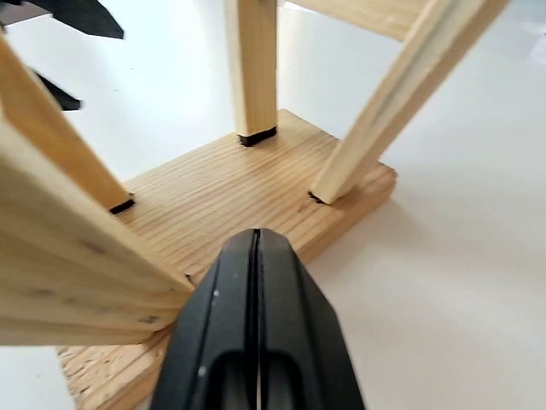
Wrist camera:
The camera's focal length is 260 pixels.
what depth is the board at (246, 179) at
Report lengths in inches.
7.6
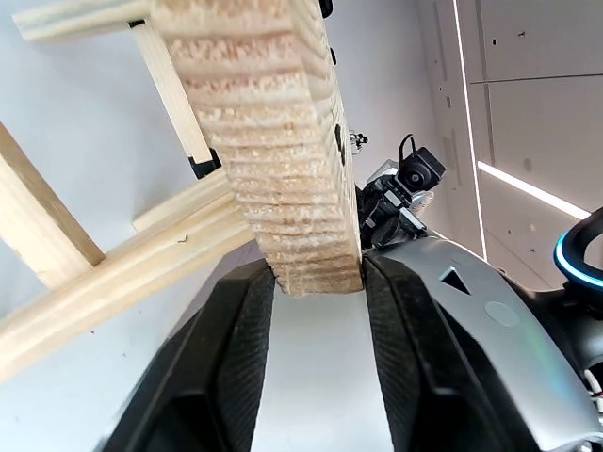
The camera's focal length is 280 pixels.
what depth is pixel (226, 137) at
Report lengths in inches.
2.7
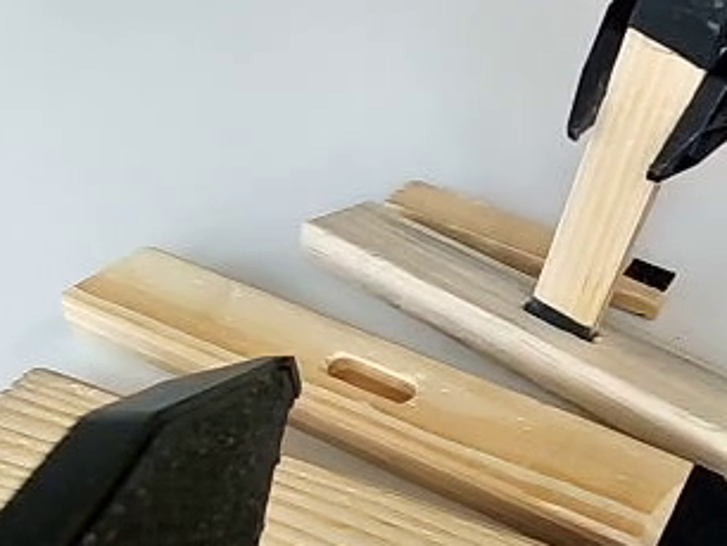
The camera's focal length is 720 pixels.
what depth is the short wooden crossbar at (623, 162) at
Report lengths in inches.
8.6
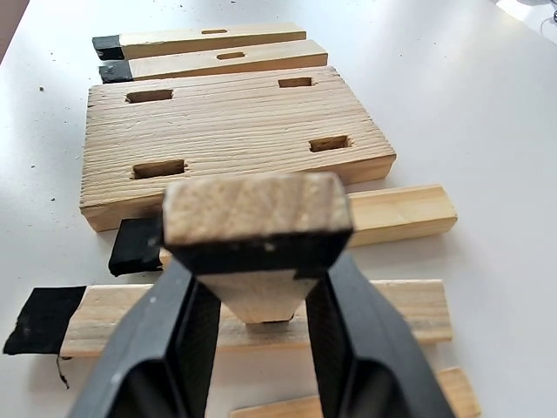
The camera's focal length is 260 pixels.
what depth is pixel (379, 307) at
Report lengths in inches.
2.5
